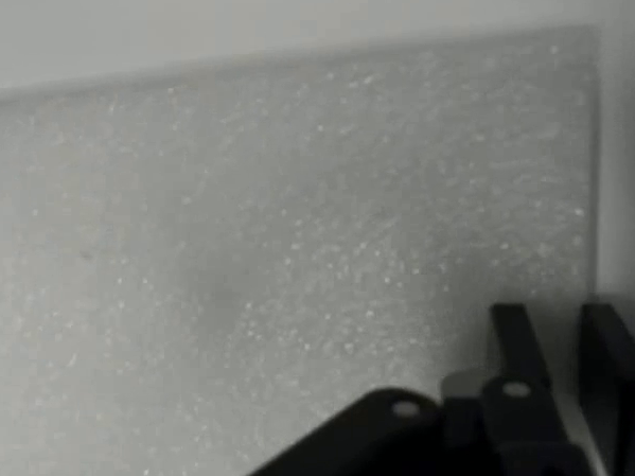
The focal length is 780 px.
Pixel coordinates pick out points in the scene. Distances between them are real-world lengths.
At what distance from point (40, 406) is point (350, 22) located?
5.70 inches

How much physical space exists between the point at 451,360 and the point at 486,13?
0.081m

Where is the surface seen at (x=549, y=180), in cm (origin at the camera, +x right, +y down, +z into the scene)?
(5.2, -1.3, 17.0)

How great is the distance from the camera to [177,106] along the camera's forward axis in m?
0.213

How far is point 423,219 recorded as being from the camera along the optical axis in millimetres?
183

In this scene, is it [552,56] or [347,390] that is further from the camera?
[347,390]

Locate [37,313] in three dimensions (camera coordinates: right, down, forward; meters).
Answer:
(-0.081, 0.022, 0.238)

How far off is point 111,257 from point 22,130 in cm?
4.7

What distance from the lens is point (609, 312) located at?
155 mm

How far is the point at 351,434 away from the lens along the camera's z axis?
0.113m

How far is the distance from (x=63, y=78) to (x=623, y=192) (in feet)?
0.513

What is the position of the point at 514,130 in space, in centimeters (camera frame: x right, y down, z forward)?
(4.5, -2.4, 17.3)

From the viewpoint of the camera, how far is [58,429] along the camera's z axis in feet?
0.780

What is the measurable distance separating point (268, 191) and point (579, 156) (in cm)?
7.8

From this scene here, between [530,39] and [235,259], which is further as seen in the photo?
[235,259]

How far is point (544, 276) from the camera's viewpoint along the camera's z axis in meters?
0.171

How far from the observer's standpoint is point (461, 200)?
0.179m

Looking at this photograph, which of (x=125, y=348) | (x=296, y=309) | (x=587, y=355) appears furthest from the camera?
(x=125, y=348)

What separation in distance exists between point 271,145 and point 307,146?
1.0cm

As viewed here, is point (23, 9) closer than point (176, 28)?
No

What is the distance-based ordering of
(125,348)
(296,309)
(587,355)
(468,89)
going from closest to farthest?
(587,355)
(468,89)
(296,309)
(125,348)

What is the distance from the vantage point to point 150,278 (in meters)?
0.219

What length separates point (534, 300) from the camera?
172 millimetres
